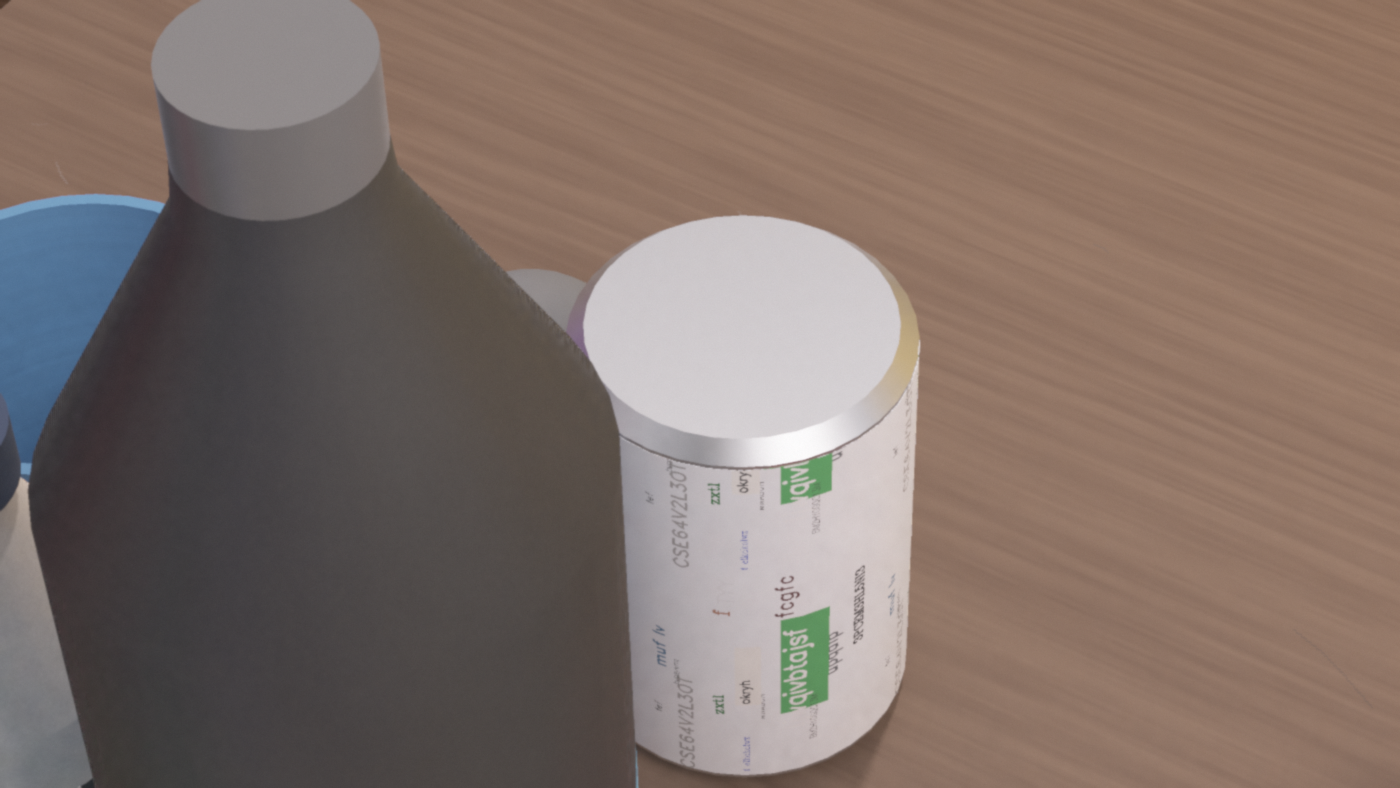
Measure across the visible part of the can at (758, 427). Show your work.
Physical span ≈ 12.5 cm
Edges: (723, 217), (815, 763)
Span in pixels = √((815 − 723)² + (763 − 217)²) = 554 px
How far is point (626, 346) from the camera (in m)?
0.674
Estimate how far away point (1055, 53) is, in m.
0.906
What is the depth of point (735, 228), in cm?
69.8
